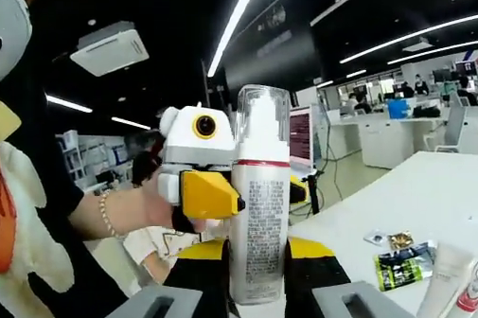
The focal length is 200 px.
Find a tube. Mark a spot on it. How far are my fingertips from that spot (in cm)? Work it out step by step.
Where the fingertips would meet: at (274, 232), depth ≈ 12.8 cm
Tube: at (261, 167), depth ≈ 8.9 cm
Ahead = object depth - fingertip depth = 8.9 - 12.8 = -3.9 cm
Right of the fingertips ≈ -0.9 cm
Down from the fingertips ≈ -4.8 cm
Total distance = sqrt(ahead^2 + right^2 + down^2) = sqrt((-3.9)^2 + (-0.9)^2 + (-4.8)^2) = 6.2 cm
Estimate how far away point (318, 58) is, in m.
0.526
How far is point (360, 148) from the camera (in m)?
3.630
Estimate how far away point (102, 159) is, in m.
4.110
